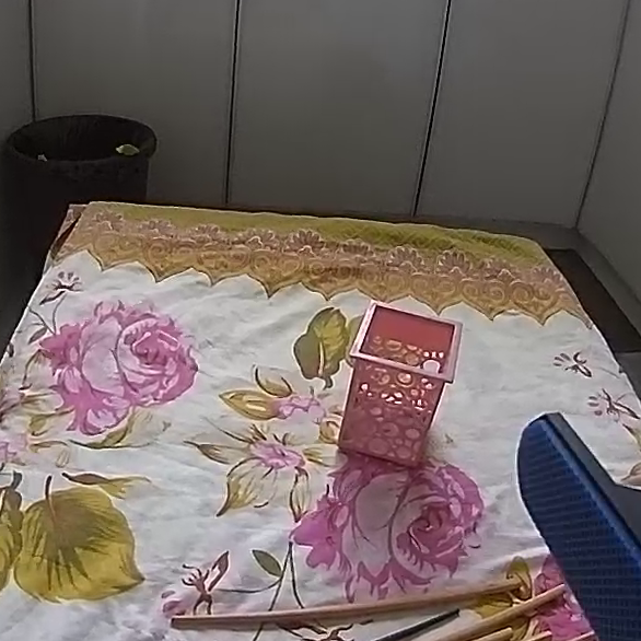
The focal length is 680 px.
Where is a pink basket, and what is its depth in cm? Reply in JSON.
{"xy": [391, 377], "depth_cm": 47.2}
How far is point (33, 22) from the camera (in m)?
1.195
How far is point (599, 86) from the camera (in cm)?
126.3
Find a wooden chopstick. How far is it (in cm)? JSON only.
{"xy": [481, 590], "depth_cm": 39.5}
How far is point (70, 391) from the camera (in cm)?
54.9
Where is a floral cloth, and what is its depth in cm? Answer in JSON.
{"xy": [160, 466], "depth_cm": 48.8}
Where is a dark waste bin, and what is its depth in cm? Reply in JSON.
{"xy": [93, 140], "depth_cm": 123.1}
